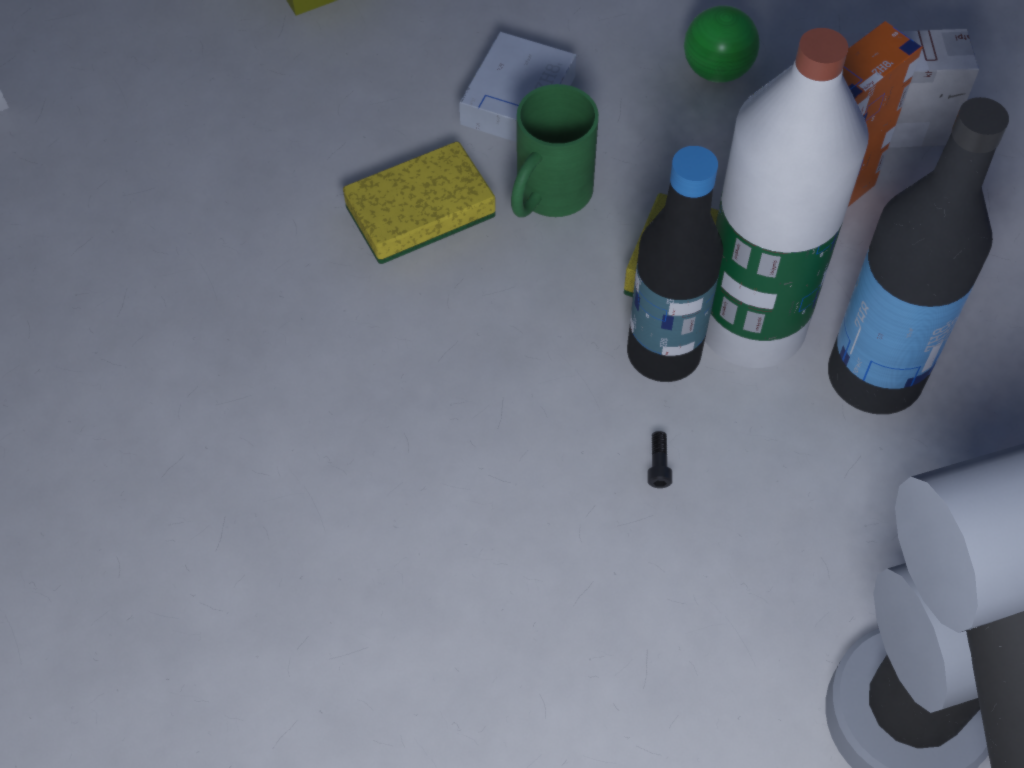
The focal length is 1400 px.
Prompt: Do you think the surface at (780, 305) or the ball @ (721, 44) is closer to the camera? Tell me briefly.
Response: The surface at (780, 305) is nearer the lens.

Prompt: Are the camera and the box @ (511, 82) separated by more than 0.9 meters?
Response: yep

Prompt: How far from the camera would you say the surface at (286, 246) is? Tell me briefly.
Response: It's about 1.174 meters away.

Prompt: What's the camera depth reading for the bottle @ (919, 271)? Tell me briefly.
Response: Roughly 0.929 meters.

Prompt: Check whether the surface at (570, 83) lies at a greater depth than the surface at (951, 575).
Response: yep

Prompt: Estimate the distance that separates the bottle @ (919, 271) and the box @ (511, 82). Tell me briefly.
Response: Just about 0.445 meters.

